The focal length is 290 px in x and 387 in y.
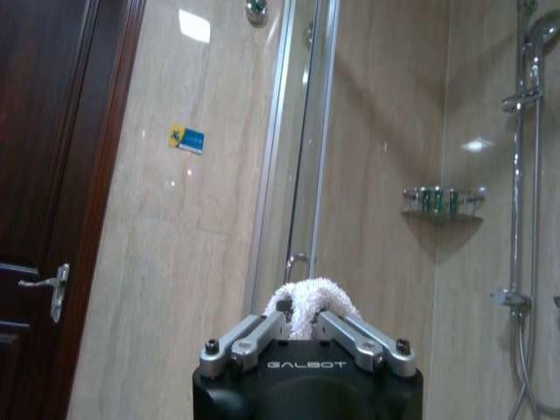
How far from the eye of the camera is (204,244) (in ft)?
3.257

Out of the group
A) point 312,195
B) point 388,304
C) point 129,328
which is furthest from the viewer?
point 388,304

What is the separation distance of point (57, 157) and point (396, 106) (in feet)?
4.410

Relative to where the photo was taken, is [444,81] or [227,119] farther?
[444,81]

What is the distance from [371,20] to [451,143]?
1.811ft

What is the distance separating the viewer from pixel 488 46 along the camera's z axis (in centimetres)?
117.7

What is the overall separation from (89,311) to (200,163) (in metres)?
0.498

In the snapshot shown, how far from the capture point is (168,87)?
3.318ft

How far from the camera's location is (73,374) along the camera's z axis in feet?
2.789

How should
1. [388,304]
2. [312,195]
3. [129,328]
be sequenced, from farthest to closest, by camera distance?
1. [388,304]
2. [129,328]
3. [312,195]

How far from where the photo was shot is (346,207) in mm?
1168

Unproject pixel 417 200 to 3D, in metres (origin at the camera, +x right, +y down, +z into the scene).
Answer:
(0.577, -0.049, 1.224)

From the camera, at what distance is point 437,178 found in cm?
130.0

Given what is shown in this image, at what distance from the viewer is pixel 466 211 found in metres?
1.126

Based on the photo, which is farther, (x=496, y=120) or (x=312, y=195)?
(x=496, y=120)

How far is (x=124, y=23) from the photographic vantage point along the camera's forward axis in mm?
982

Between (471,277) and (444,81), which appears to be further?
(444,81)

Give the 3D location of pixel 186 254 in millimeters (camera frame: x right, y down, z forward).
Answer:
(-332, 99, 975)

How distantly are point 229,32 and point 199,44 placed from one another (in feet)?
0.401

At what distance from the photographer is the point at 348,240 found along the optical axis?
1.159m

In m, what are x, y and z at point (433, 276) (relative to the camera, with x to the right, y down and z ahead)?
(0.656, 0.201, 1.244)

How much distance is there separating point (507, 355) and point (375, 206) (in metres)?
0.577

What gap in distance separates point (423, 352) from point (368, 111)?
2.627ft
